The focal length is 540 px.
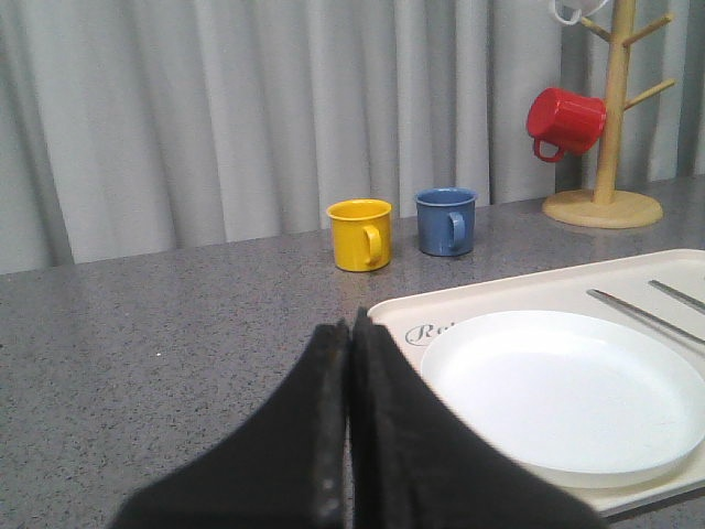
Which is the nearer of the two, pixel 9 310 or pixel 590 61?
pixel 9 310

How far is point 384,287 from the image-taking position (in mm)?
591

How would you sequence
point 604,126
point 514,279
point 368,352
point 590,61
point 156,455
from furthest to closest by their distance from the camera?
1. point 590,61
2. point 604,126
3. point 514,279
4. point 156,455
5. point 368,352

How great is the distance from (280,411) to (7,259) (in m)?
0.770

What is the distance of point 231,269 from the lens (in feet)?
2.211

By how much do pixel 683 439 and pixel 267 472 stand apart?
1.159ft

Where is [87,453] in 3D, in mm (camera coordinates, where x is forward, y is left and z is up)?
(371, 181, -145)

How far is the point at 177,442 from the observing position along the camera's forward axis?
375 millimetres

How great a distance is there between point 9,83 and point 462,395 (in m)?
0.651

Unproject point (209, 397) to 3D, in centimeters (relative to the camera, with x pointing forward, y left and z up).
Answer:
(42.1, 11.1, -12.2)

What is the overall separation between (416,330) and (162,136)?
444 mm

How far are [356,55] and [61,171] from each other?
0.415 meters

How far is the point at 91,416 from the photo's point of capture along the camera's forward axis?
411 millimetres

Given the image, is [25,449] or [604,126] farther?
[604,126]

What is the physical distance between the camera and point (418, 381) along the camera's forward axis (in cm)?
9.3

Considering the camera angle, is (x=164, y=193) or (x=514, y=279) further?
(x=164, y=193)

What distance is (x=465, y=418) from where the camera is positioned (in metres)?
0.373

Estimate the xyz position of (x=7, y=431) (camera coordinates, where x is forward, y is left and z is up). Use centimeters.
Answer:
(40.0, 25.5, -14.1)

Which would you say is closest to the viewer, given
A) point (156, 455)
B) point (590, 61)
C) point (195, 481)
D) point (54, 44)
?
point (195, 481)

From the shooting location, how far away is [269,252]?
721 mm

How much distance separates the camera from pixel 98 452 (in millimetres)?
371

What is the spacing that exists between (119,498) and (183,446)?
0.050 metres

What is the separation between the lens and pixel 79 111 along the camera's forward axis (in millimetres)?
674
